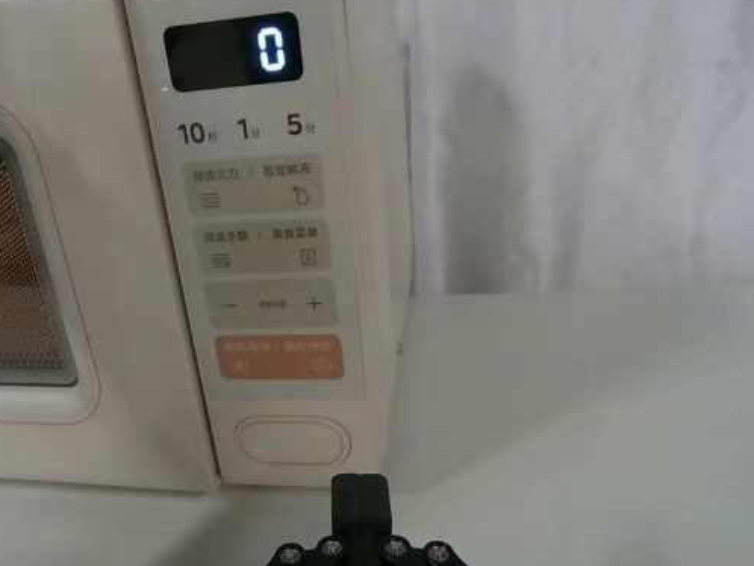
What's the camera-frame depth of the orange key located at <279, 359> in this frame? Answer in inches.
10.7 inches

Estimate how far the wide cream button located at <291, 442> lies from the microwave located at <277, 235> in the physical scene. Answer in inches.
4.2 inches

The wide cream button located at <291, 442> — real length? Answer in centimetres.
5.7 centimetres

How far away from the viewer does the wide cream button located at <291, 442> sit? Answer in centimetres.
29.0 centimetres

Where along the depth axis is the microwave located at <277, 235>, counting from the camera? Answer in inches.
9.8 inches

